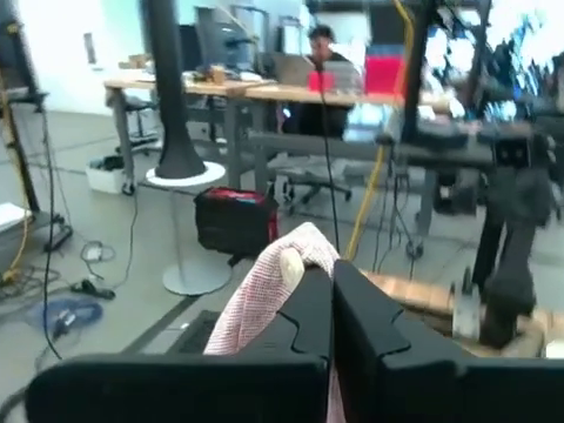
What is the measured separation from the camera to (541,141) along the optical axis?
1.486 feet

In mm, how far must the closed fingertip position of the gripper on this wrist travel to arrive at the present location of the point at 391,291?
877

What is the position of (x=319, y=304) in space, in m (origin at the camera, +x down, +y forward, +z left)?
(0.018, 0.074, -0.007)

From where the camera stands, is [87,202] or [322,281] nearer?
[322,281]

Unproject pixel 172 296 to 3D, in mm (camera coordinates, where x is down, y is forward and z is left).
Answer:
(488, 2192, 626)

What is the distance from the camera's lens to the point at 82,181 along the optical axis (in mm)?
4127

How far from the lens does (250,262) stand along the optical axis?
2593 millimetres

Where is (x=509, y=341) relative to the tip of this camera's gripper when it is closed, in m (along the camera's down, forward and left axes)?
(0.226, 0.589, -0.417)

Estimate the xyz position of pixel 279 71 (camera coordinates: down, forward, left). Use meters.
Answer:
(-1.238, 3.370, 0.023)

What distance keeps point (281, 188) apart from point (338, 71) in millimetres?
1104

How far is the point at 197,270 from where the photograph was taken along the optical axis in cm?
244.5

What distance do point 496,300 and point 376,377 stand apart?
72.1cm

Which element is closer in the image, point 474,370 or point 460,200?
point 474,370

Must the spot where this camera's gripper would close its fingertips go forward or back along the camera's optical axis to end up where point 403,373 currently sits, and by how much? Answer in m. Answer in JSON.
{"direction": "back", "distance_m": 0.055}

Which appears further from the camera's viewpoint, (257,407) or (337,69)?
(337,69)

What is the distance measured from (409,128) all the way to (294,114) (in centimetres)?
207.9

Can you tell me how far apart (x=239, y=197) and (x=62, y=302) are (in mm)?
1215

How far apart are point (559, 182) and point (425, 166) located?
0.780 metres

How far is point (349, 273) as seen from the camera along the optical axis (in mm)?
93

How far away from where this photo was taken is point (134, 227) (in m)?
3.058

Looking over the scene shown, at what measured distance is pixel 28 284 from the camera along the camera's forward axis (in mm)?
2279

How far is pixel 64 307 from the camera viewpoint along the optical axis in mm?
2070

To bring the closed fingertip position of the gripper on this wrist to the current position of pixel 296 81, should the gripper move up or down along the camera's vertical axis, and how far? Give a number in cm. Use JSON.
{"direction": "up", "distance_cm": 114.5}

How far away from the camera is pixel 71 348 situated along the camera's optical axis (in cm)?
179.9

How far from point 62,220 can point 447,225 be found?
3.027 m

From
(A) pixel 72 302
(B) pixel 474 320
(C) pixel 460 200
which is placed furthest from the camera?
(A) pixel 72 302

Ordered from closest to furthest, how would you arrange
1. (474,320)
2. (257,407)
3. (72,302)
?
(257,407), (474,320), (72,302)
